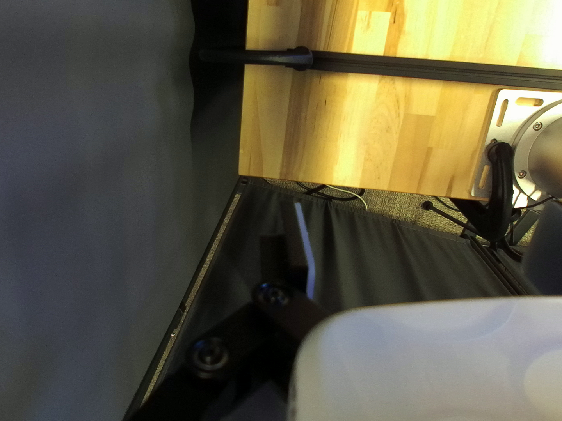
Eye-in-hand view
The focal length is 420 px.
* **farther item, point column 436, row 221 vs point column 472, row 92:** point column 436, row 221
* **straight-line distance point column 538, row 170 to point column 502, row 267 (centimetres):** 73.3
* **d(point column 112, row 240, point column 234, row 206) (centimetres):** 55.8
